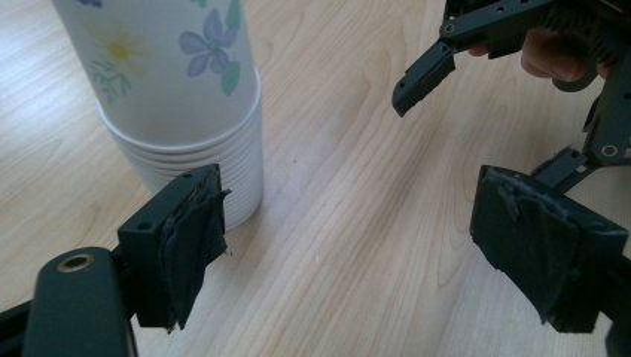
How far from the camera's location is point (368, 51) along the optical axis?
1.075 ft

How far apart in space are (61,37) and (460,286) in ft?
1.269

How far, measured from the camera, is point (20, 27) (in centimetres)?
28.8

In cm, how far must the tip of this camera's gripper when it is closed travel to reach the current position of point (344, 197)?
12.6

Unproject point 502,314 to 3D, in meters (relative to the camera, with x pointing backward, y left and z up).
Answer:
(-0.208, -0.121, -0.088)

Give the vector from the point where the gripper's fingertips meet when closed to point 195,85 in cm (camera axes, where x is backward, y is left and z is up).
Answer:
(0.0, 5.2, 4.1)

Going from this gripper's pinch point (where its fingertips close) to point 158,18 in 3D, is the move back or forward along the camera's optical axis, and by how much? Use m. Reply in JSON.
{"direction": "back", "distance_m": 0.020}

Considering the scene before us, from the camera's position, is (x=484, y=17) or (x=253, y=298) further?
(x=253, y=298)

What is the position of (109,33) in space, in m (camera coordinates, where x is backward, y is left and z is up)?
(-0.095, 0.061, 0.043)

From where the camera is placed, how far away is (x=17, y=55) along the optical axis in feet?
0.888

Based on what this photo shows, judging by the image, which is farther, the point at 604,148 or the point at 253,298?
the point at 253,298

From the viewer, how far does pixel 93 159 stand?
0.230 metres

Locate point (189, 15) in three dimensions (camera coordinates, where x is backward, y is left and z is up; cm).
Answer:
(-9.7, 3.8, 4.9)

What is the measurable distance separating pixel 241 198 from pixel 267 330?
7.9cm

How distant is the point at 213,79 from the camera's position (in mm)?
117

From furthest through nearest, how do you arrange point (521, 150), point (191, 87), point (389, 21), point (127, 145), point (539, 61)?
point (389, 21), point (521, 150), point (539, 61), point (127, 145), point (191, 87)

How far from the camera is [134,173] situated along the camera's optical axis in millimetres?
228

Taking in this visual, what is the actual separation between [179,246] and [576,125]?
0.373m

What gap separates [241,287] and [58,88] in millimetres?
222

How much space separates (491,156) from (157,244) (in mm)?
280

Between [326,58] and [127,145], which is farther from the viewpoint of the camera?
[326,58]

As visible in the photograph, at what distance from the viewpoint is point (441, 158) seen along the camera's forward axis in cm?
26.8

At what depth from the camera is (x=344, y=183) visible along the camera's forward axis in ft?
0.801

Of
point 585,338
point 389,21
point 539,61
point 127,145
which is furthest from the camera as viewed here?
point 389,21

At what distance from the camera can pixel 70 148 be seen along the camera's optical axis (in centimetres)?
23.3

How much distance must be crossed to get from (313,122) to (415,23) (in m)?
0.196

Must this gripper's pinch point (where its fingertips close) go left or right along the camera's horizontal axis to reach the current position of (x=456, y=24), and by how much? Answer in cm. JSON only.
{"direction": "right", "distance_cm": 6.1}
